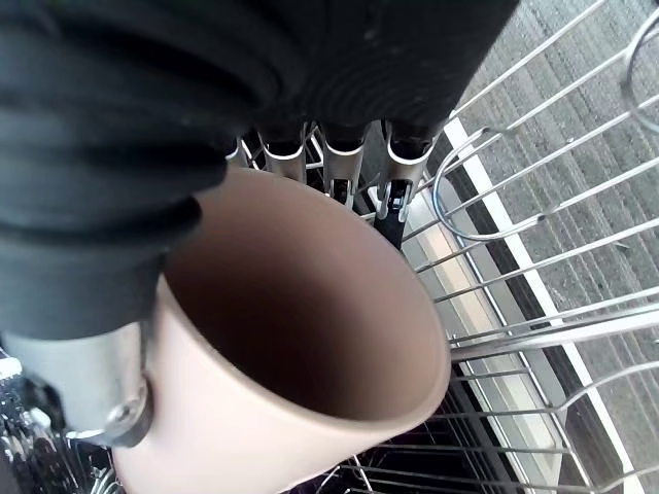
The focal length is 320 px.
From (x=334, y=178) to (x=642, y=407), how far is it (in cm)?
66.7

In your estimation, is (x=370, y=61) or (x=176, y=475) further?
(x=176, y=475)

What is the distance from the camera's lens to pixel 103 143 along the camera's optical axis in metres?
0.044

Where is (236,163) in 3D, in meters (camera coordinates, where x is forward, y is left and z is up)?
(0.185, 0.044, 0.058)

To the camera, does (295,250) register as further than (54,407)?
Yes

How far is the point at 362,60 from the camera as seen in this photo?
0.061 m

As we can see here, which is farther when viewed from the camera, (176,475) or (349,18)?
(176,475)

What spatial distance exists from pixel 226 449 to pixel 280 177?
88mm

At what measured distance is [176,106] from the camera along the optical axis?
46 mm

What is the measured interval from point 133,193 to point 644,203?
638mm

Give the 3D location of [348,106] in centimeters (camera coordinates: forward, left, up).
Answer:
(7.6, -0.8, 3.7)

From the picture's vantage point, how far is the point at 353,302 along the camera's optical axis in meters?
0.143

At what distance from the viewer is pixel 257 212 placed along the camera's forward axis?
12.6 cm

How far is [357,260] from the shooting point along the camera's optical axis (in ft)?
0.457

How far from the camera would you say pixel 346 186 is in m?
0.155

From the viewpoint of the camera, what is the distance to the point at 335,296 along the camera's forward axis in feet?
0.481

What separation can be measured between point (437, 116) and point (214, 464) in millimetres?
113
